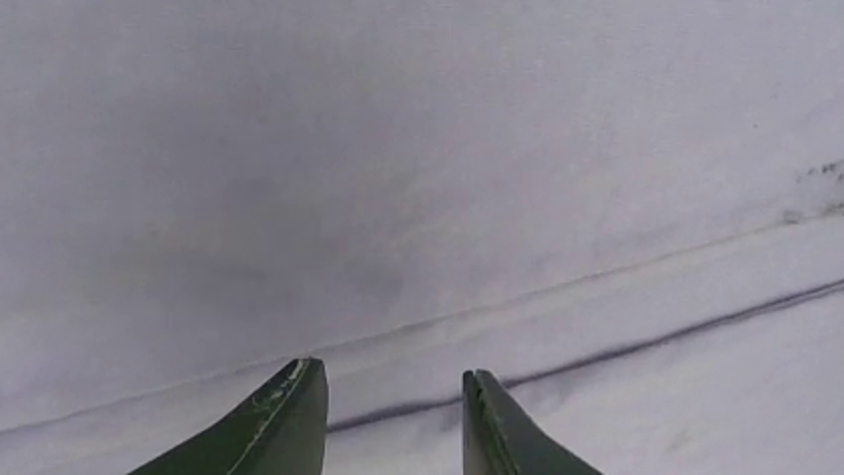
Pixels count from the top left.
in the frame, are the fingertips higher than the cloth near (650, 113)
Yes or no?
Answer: No.
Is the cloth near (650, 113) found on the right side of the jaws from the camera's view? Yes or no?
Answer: yes
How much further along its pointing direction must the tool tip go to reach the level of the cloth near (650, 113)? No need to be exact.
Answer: Around 0.06m to go.
